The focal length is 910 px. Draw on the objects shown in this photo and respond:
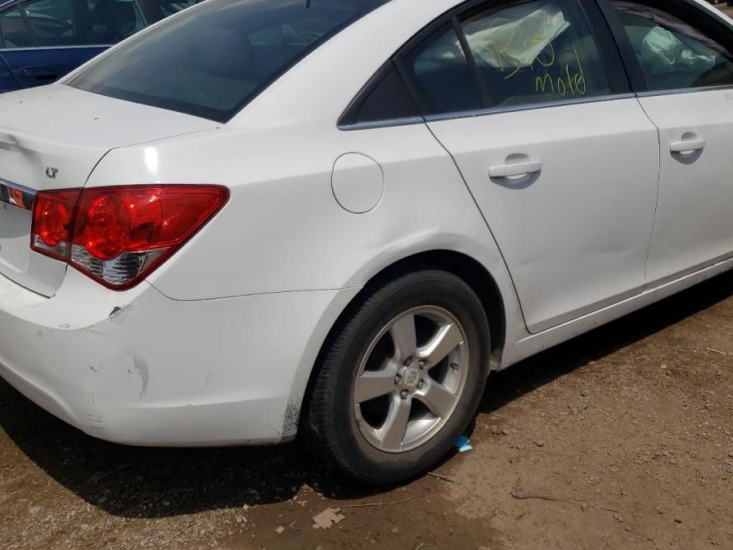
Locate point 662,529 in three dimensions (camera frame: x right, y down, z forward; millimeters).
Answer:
(910, 780, 2796)

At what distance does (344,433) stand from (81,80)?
1.72 m

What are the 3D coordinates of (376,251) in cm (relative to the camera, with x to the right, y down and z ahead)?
(3, -7, 266)

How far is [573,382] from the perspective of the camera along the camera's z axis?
3.74m

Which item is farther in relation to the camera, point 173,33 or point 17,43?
point 17,43

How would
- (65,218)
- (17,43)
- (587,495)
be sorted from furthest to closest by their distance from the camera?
(17,43), (587,495), (65,218)

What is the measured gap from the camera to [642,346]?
407 centimetres

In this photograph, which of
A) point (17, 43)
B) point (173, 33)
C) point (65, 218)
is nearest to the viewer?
point (65, 218)

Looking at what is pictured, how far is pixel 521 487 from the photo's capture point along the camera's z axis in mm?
3034

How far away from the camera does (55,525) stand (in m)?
2.87

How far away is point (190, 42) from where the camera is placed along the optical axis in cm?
333

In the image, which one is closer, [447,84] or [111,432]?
[111,432]

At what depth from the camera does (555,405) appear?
3.56m

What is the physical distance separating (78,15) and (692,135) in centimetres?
443

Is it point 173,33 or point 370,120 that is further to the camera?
point 173,33

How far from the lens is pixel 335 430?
274 centimetres

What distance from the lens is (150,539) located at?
2807 mm

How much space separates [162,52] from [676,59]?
2.13 metres

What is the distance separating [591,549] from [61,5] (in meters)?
5.20

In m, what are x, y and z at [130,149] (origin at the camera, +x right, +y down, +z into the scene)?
(-0.63, -0.34, 2.45)

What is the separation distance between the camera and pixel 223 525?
9.39 feet

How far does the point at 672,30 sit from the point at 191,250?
249 cm

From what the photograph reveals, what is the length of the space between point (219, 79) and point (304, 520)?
4.68ft
